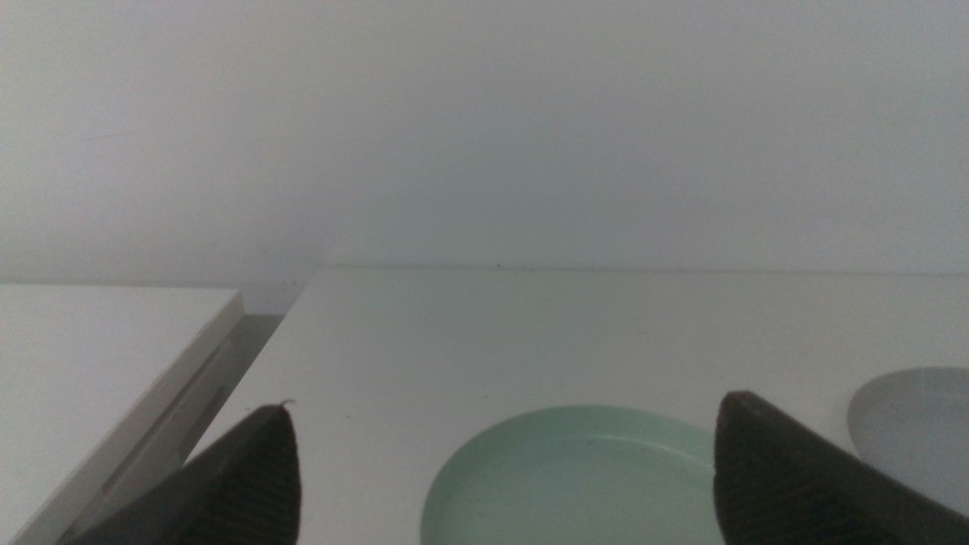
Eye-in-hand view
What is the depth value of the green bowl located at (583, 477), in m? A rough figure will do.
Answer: Approximately 0.38 m.
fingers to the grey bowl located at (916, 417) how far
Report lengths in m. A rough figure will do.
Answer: Approximately 0.41 m.
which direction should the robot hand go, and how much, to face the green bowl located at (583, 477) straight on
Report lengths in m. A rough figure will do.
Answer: Right 0.05 m / down 0.17 m.
